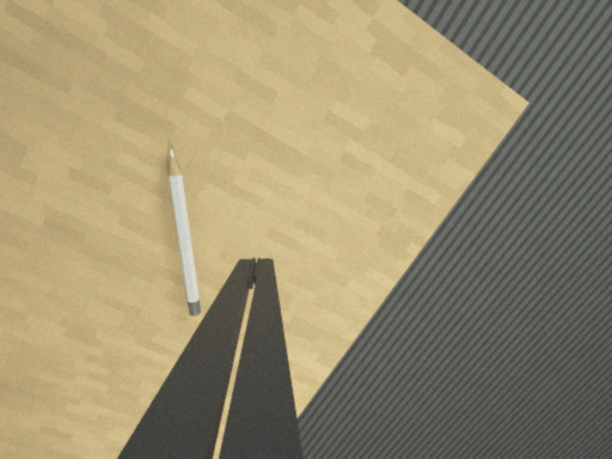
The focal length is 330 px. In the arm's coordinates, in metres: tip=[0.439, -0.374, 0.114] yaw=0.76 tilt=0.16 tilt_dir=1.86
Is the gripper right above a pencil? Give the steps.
Pencil: at (183, 236)
Spot straight below the gripper: (265, 198)
Error right in the picture ≈ -0.067 m
Error up in the picture ≈ -0.029 m
Picture right, in the arm's axes = (cos(yaw), sin(yaw)) = (cos(0.76), sin(0.76)) = (0.725, 0.689)
Picture up, in the arm's axes = (-sin(yaw), cos(yaw)) = (-0.689, 0.725)
Move = error right × picture right + error up × picture up = -0.067 × (0.725, 0.689) + (-0.029) × (-0.689, 0.725) = (-0.029, -0.067) m
Target = tip + move = (0.439, -0.374) + (-0.029, -0.067) = (0.410, -0.441) m
Length of the move = √((-0.029)² + (-0.067)²) = 0.073 m
Lined up (within 0.02 m)? 0.073 ≥ 0.02, so no
